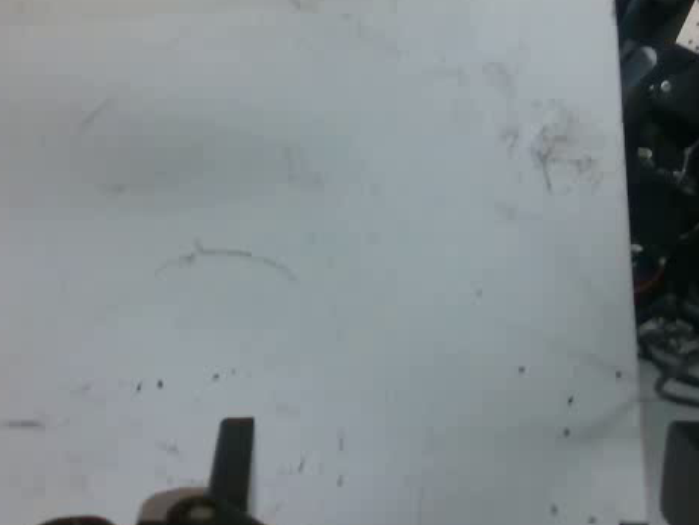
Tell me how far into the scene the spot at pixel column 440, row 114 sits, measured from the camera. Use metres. 0.423
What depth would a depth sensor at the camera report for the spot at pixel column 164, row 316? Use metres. 0.408
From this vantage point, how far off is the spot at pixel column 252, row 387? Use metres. 0.408
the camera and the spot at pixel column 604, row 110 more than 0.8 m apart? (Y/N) N.
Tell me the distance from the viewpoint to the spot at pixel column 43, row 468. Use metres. 0.399
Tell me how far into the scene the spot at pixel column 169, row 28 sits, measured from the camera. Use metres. 0.419
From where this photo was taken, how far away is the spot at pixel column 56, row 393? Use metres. 0.402
